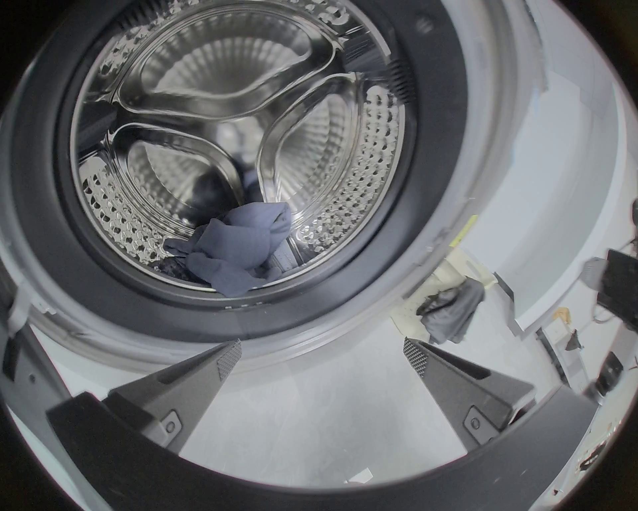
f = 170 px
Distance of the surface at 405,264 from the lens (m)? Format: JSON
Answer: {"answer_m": 0.171}
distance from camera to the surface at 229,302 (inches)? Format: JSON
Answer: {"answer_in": 7.4}
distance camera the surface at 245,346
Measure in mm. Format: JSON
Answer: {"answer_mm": 162}
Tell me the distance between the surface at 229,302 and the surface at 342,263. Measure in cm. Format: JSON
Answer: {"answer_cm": 15.0}
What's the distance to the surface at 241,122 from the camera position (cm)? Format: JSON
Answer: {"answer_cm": 23.0}
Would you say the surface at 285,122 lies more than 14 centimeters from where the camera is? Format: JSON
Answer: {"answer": true}
